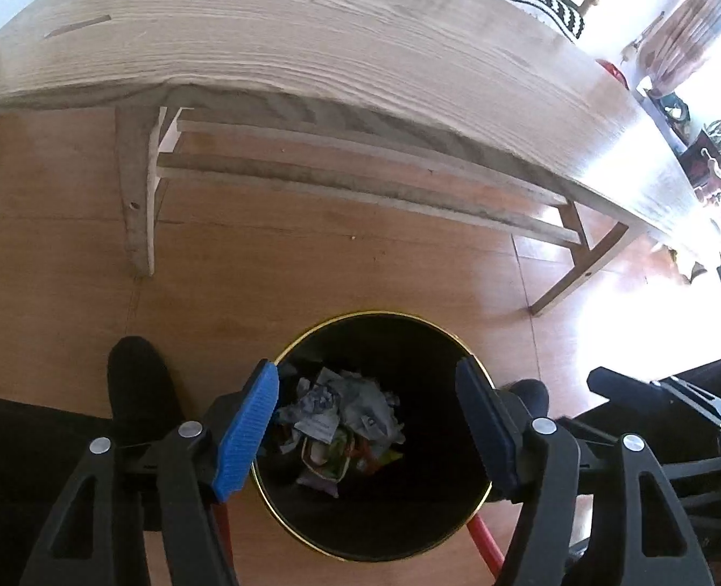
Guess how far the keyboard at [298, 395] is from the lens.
Can't see any keyboard.

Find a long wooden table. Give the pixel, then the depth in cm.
[309, 49], 14.3 cm

